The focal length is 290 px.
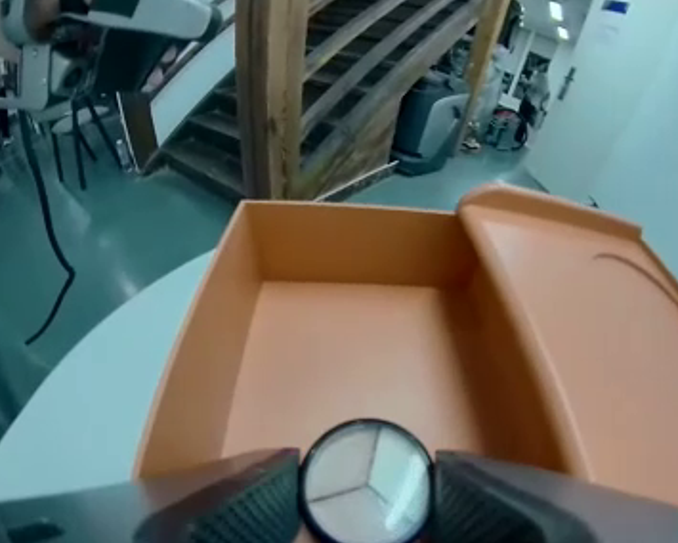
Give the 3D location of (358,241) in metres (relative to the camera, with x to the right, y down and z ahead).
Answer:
(0.010, -0.016, 0.157)

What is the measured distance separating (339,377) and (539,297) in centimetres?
9.6

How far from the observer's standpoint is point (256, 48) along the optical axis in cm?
73.2

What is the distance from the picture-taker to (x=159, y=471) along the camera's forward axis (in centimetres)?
7.2

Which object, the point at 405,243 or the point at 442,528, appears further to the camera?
the point at 405,243

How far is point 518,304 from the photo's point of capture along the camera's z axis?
90 mm

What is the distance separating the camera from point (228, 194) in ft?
5.09

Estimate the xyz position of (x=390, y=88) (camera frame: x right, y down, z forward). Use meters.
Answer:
(0.269, -1.035, 1.492)

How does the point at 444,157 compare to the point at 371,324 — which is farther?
the point at 444,157

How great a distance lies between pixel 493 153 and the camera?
2782 mm

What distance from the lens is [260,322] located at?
0.16 meters

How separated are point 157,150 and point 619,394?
2299 mm

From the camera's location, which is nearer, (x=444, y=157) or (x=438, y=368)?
(x=438, y=368)

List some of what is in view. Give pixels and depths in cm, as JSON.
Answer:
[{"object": "open box", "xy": [331, 350], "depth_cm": 14.4}, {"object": "small round makeup compact", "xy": [367, 488], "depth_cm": 9.1}]

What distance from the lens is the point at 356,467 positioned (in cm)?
9.5

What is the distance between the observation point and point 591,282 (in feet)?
0.34

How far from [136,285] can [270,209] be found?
1.38m

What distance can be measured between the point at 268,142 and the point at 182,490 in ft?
3.30
